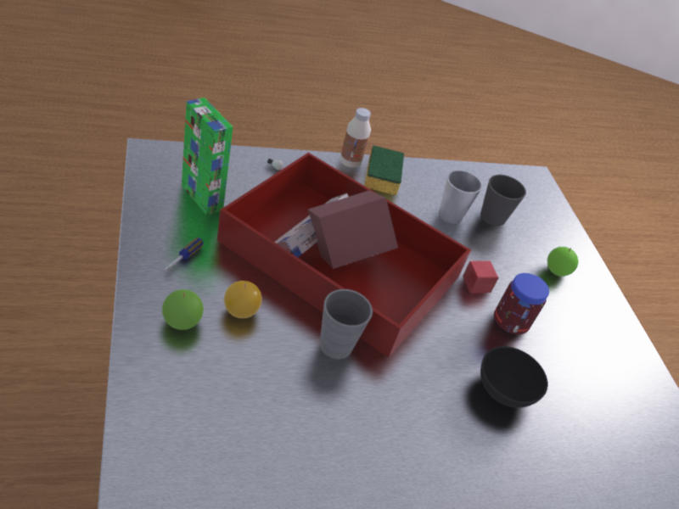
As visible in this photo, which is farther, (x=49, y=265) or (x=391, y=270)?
(x=49, y=265)

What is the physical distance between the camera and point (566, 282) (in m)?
1.372

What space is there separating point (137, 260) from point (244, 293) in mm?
215

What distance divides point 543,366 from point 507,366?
8.0 centimetres

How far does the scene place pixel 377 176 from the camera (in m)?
1.432

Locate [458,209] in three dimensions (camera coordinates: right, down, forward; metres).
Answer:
(0.242, -0.090, 1.398)

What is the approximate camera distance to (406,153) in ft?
8.844

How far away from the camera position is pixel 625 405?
1174 millimetres

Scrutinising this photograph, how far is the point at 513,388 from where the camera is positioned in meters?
1.143

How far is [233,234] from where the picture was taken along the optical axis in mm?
1217

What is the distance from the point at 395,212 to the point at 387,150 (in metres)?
0.240

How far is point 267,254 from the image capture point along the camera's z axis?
1.191 m

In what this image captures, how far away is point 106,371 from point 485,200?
1.021m

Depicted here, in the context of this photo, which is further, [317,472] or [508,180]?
[508,180]

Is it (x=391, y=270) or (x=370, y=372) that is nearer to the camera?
(x=370, y=372)

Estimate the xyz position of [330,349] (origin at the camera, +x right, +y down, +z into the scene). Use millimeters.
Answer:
(-14, 153, 1102)

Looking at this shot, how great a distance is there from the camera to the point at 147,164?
53.81 inches
